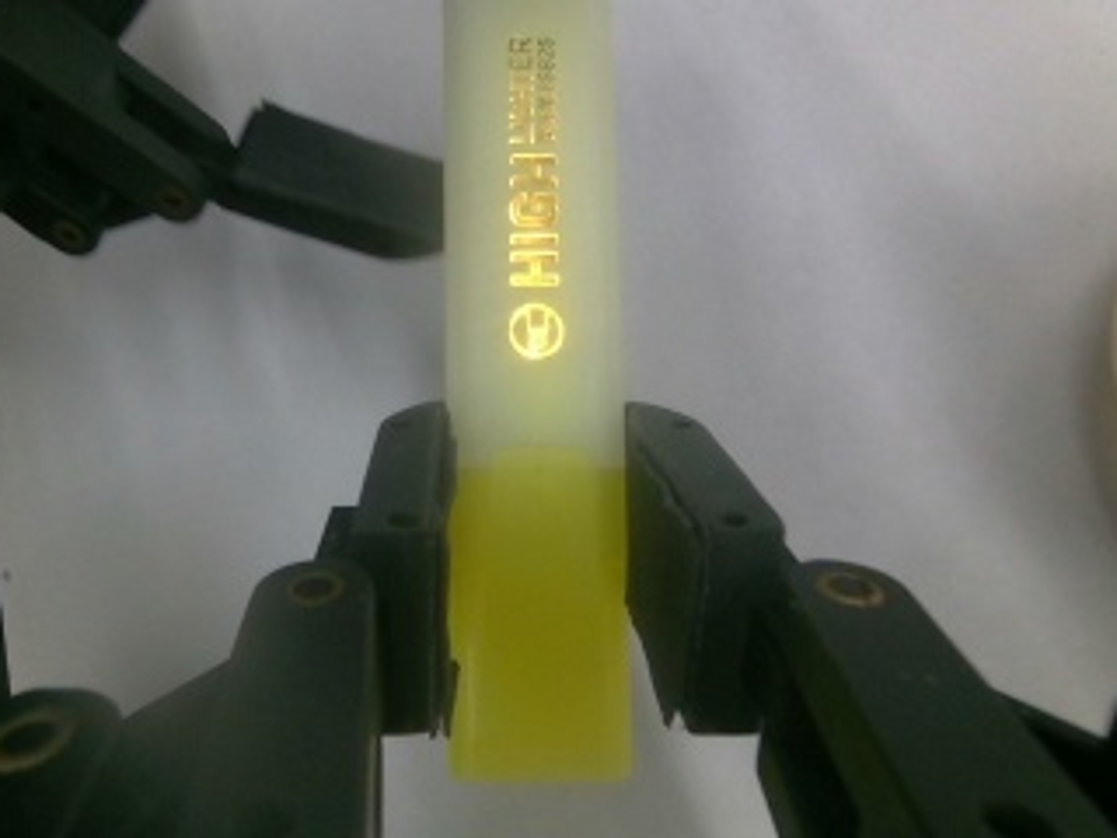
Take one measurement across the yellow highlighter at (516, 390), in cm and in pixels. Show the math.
Actual size ≈ 1.9 cm
Edges: (448, 391), (619, 390)
Apparent size = sqrt((619 - 448)^2 + (391 - 390)^2) = 171 px
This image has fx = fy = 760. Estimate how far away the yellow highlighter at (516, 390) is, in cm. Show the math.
Depth = focal length * actual size / apparent size = 760 * 1.9 / 171 = 8.4 cm
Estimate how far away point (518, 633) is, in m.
0.085
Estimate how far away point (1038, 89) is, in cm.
16.2
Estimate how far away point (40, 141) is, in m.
0.119
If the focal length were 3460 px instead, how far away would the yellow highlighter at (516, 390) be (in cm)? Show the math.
Depth = focal length * actual size / apparent size = 3460 * 1.9 / 171 = 38.4 cm
